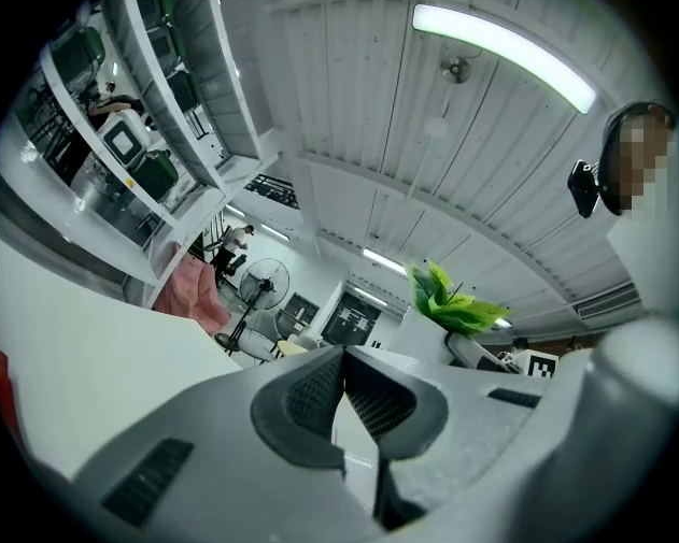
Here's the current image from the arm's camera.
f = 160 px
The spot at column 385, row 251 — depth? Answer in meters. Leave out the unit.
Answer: 3.27
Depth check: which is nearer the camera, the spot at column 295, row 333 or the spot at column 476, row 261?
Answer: spot at column 476, row 261
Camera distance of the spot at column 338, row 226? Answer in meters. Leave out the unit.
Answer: 3.40
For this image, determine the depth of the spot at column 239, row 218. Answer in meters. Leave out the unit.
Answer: 4.79
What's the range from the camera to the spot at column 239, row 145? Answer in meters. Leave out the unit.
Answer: 1.07
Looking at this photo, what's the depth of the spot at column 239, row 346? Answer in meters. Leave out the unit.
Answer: 1.26
